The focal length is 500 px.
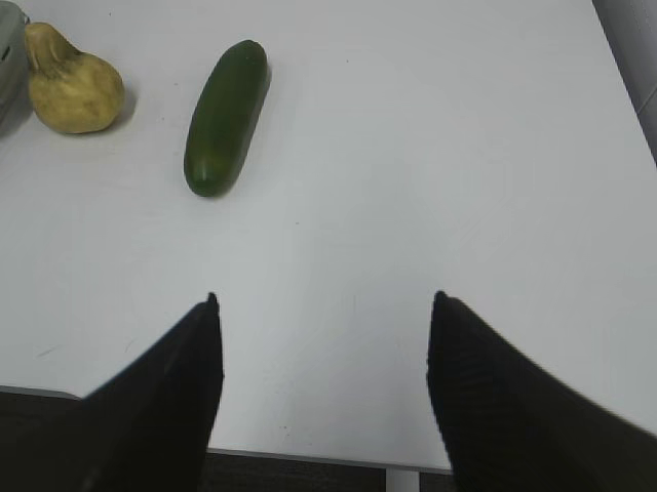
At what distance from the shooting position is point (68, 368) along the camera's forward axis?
1.102ft

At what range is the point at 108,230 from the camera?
0.392m

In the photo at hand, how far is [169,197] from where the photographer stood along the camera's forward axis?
0.412m

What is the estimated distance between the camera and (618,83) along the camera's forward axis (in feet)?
1.703

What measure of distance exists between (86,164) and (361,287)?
0.822ft

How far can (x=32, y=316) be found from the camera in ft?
1.155

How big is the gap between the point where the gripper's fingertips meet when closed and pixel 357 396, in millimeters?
236

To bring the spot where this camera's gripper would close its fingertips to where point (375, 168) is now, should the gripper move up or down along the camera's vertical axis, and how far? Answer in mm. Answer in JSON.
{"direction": "up", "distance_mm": 76}

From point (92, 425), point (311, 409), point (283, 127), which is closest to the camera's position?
point (92, 425)

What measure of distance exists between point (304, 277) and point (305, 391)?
8.4cm

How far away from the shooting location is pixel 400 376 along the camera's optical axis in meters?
0.347

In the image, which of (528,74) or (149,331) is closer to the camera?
(149,331)

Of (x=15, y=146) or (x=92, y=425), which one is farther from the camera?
(x=15, y=146)

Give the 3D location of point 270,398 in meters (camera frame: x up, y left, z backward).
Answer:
(-0.114, 0.040, -0.334)

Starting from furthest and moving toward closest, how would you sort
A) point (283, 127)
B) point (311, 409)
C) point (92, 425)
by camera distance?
point (283, 127), point (311, 409), point (92, 425)

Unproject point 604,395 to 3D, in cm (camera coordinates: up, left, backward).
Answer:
(-11.6, -18.8, -34.9)

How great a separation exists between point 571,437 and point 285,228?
1.128ft

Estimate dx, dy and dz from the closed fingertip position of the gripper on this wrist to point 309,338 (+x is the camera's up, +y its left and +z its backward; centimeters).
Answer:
(-5.4, 1.4, -23.6)

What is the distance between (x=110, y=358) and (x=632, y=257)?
40.4 cm

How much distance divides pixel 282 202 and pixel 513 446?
352 millimetres

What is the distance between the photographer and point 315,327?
1.186 feet

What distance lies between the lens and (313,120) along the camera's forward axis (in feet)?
1.530

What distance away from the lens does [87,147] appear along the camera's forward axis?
43.2cm

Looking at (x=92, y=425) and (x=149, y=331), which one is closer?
(x=92, y=425)

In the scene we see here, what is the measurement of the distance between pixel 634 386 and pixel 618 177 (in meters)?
0.190

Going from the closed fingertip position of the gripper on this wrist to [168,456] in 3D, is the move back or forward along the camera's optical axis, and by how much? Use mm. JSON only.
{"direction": "back", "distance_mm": 40}

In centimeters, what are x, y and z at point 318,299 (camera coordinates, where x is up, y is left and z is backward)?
(-5.4, 0.9, -37.3)
